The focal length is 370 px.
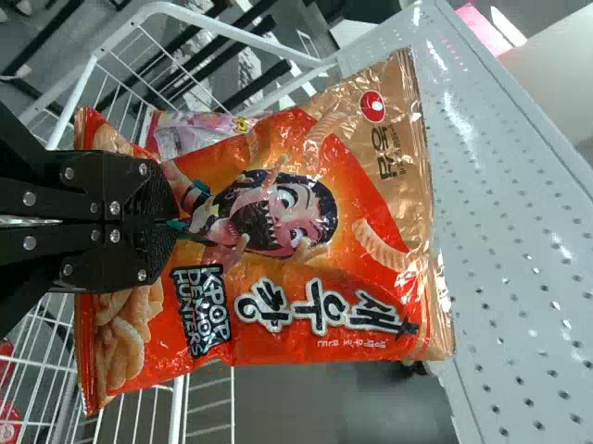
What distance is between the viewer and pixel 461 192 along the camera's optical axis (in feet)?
1.317

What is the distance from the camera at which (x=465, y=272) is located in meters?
0.358

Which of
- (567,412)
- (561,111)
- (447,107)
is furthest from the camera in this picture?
(561,111)

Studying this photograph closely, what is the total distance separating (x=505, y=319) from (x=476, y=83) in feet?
0.994

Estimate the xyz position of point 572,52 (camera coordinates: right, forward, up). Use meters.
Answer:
(1.138, 1.519, 0.707)

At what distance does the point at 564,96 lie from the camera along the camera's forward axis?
1432mm

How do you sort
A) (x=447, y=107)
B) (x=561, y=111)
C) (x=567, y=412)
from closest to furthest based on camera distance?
(x=567, y=412) < (x=447, y=107) < (x=561, y=111)

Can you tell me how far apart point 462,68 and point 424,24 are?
13.9 cm

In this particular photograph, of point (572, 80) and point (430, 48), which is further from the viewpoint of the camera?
point (572, 80)

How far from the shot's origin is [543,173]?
36.4 cm

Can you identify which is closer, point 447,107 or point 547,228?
point 547,228

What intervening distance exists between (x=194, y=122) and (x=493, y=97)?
1.508 feet

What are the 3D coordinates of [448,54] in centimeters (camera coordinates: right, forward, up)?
(21.0, 51.4, 23.6)

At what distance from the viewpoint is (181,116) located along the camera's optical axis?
663 mm

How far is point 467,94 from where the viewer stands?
1.514 feet

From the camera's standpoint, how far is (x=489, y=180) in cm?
39.1

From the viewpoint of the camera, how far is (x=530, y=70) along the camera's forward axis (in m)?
1.589

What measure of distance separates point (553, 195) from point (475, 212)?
0.231 feet

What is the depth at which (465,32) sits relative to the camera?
1.697ft

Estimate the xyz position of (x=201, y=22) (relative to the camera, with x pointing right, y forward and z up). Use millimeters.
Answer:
(-164, 598, 327)

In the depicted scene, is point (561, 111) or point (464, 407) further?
point (561, 111)

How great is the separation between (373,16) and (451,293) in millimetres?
1686

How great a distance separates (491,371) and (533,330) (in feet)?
0.161
